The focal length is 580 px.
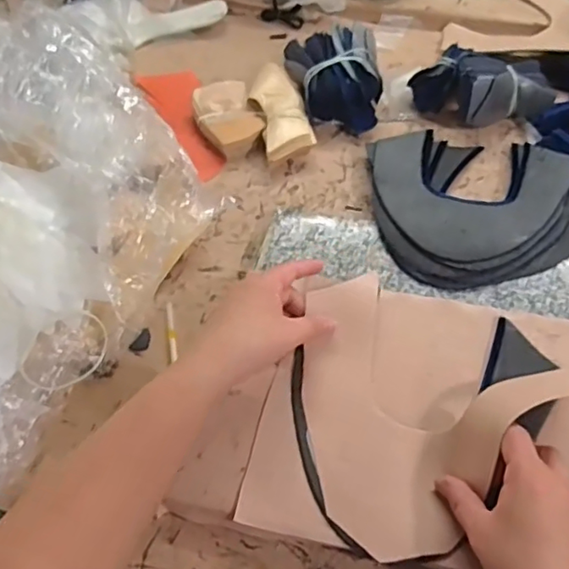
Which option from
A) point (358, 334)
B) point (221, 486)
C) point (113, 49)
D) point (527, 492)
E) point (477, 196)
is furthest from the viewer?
point (113, 49)

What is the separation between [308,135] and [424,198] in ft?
0.519

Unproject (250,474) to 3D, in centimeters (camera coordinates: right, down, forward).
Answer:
(-2.3, 14.1, 44.3)

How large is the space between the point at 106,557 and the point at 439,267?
1.133 feet

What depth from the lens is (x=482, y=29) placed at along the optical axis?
77.6 centimetres

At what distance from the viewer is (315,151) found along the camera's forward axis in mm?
674

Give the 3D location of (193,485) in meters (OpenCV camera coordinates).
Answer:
(-0.064, 0.147, 0.441)

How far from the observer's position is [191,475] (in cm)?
44.7

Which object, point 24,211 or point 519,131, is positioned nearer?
point 24,211

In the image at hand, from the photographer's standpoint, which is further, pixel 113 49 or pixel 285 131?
pixel 113 49

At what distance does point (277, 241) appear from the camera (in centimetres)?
57.6

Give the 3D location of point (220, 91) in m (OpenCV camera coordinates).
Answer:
(-0.075, -0.236, 0.704)

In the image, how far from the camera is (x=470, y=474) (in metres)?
0.417

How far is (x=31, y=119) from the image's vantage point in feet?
1.879

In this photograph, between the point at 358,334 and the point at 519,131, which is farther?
the point at 519,131

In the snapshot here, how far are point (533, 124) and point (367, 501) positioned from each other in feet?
1.566

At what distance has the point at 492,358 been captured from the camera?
47.5cm

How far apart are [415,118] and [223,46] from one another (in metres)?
0.307

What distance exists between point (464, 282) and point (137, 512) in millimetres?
326

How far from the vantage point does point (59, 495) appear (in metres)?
0.374

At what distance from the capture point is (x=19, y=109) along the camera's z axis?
0.564 metres

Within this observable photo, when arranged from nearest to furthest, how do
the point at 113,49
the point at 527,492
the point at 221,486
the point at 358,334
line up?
the point at 527,492 → the point at 221,486 → the point at 358,334 → the point at 113,49

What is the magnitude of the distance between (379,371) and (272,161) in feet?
0.935
